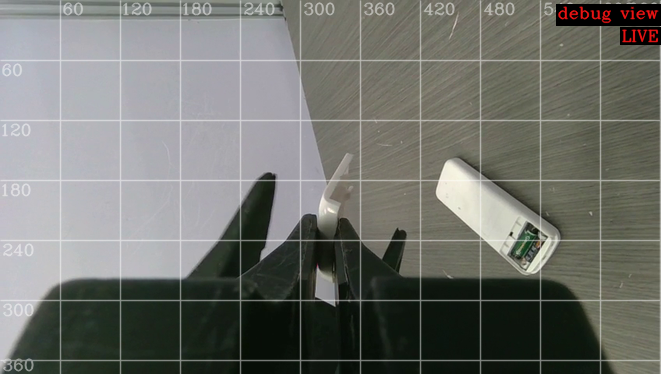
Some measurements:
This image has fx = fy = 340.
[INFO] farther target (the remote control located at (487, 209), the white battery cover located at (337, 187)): the remote control
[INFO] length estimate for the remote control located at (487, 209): 13.2 centimetres
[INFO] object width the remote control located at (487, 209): 5.2 centimetres
